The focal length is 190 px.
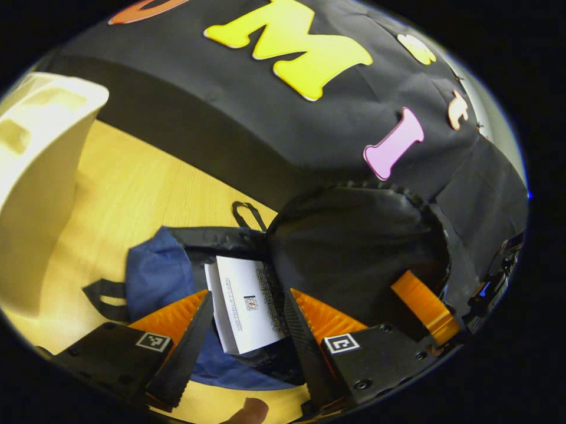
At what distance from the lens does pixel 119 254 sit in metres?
0.166

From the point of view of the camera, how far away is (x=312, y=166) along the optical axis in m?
0.511

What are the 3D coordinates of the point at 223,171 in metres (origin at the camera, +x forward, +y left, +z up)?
(0.455, 0.150, 0.120)

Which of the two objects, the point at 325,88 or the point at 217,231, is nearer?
the point at 217,231

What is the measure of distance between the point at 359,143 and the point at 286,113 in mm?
226

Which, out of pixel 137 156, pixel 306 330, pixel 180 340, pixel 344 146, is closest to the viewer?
pixel 180 340

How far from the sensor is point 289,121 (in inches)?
15.80

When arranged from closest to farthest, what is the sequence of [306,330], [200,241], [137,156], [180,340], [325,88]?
[180,340] < [306,330] < [200,241] < [137,156] < [325,88]

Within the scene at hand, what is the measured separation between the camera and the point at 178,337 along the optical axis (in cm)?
6.5

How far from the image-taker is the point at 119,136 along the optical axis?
0.258 metres

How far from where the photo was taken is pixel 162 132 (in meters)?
0.318

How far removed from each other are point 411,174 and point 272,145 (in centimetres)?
45.8

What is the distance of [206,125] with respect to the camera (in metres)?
0.346

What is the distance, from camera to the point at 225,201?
446 millimetres

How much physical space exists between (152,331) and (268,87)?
468 millimetres

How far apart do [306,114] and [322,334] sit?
469mm

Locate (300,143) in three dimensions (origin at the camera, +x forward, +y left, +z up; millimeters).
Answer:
(453, -49, 198)

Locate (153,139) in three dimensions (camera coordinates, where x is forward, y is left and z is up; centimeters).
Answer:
(32.0, 28.7, 19.4)

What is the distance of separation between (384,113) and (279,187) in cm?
42.3

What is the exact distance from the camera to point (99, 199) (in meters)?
0.176

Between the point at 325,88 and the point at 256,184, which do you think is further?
the point at 256,184

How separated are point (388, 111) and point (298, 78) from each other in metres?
0.291
